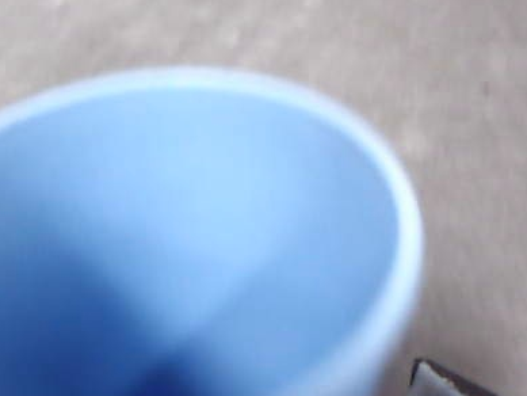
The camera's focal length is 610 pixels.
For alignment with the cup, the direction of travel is left.
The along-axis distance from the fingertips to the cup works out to 1.2 centimeters.
